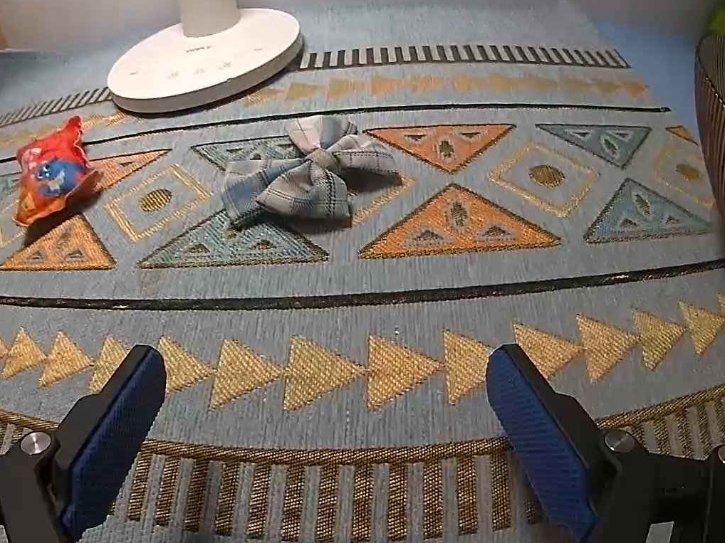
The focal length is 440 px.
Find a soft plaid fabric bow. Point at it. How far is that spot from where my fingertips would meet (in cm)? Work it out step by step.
Where the fingertips would meet: pixel (326, 351), depth ≈ 12.9 cm
Soft plaid fabric bow: pixel (304, 186), depth ≈ 18.5 cm
Forward = object depth − fingertip depth = 18.5 − 12.9 = 5.6 cm
Right of the fingertips ≈ -0.9 cm
Down from the fingertips ≈ -5.5 cm
Total distance = √(forward² + right² + down²) = √(5.6² + (-0.9)² + (-5.5)²) = 7.9 cm
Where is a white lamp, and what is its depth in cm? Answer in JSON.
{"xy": [221, 48], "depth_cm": 29.2}
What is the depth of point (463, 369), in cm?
13.5
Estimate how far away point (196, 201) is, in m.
0.206
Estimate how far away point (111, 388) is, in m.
0.086
